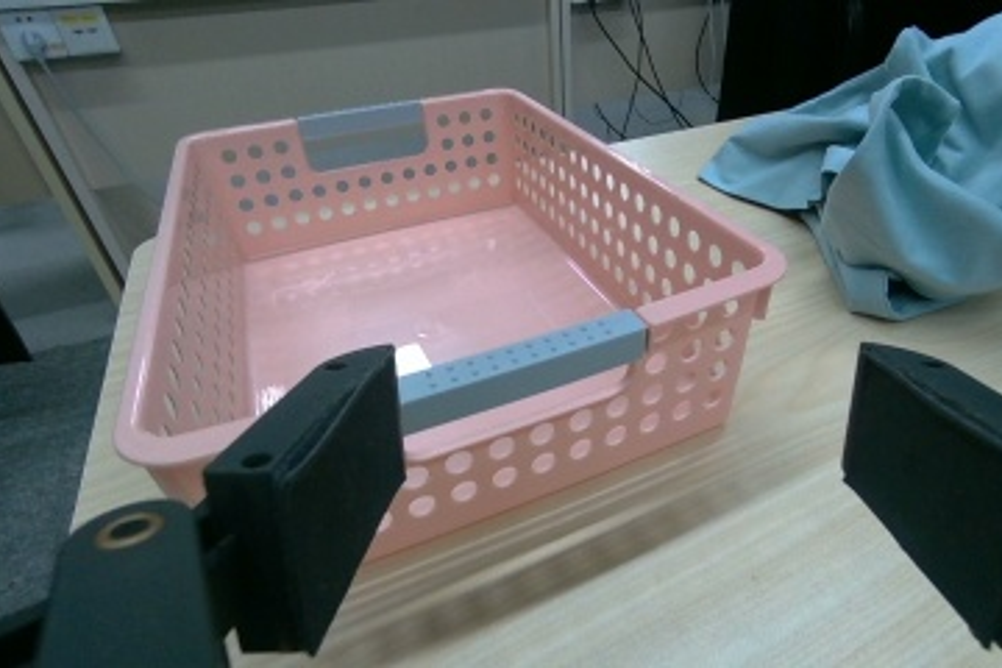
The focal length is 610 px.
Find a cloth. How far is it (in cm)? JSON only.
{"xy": [905, 160], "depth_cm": 29.4}
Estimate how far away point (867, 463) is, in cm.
9.3
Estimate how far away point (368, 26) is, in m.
1.423
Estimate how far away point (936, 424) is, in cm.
7.7
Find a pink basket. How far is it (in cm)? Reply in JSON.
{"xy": [435, 226], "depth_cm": 43.3}
